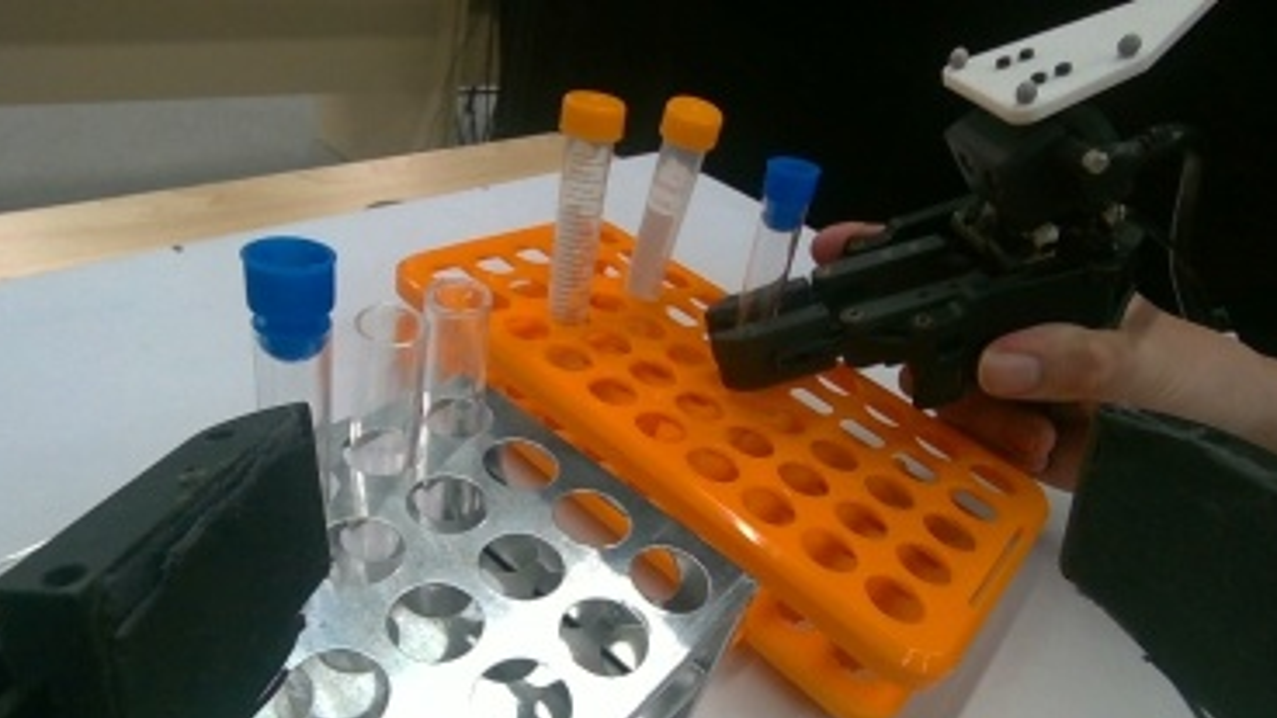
1. How long is the blue cap at (x=289, y=261) in reality?
23 mm.
2. 36 mm wide hole, the blue cap at (x=289, y=261) pass or not
Answer yes or no.
Yes.
3. The blue cap at (x=289, y=261) is how far from the camera?
137 mm.
4. distance from the orange cap at (x=591, y=123) to the blue cap at (x=289, y=261)?
141 mm.
